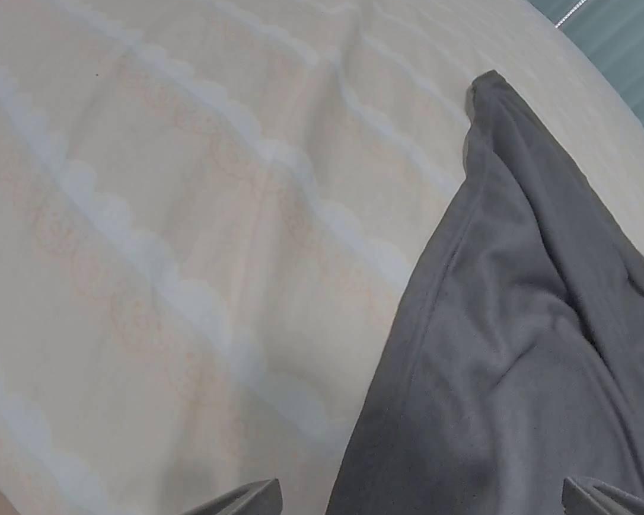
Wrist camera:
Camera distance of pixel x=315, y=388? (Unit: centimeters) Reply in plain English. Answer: Pixel x=315, y=388 has a depth from the camera of 10.6 cm.
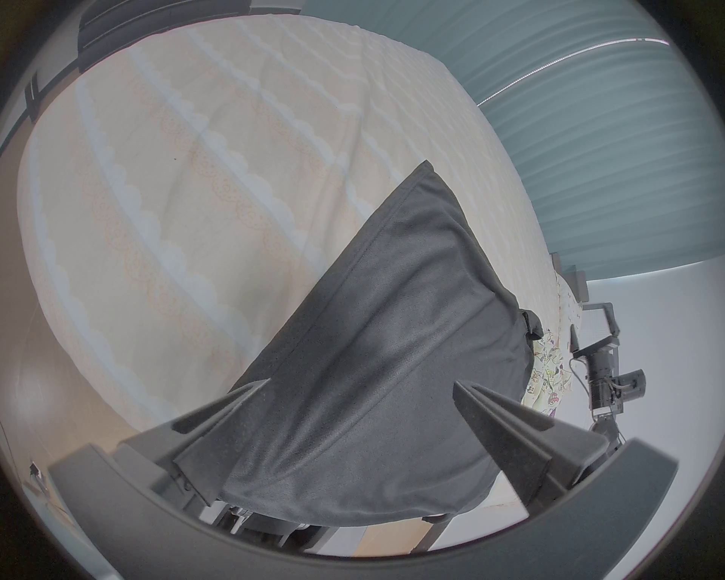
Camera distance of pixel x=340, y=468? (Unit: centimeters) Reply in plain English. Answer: Pixel x=340, y=468 has a depth from the camera of 12.4 cm.
